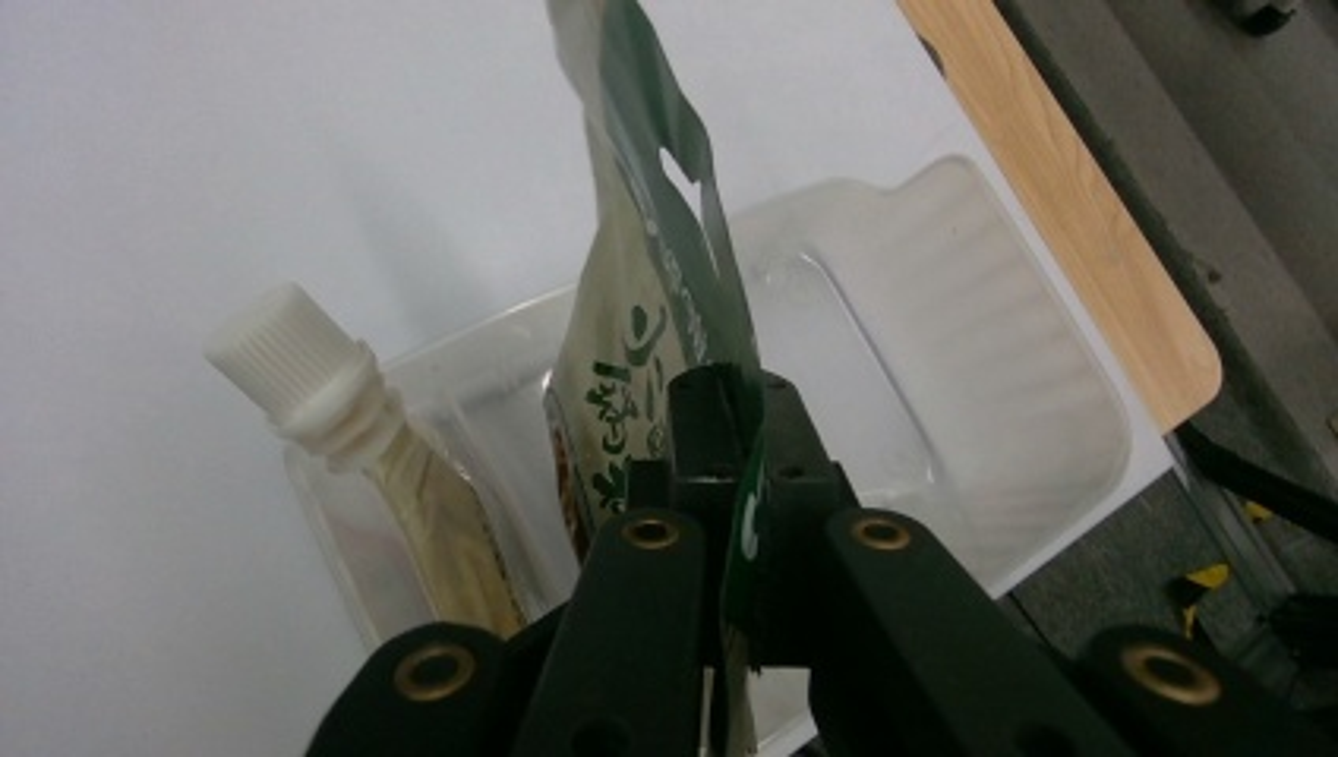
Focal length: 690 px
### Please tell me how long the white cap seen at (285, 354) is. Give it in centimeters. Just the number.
2.8

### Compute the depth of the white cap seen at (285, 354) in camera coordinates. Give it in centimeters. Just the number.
10.0

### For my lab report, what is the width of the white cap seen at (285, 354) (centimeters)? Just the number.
1.7

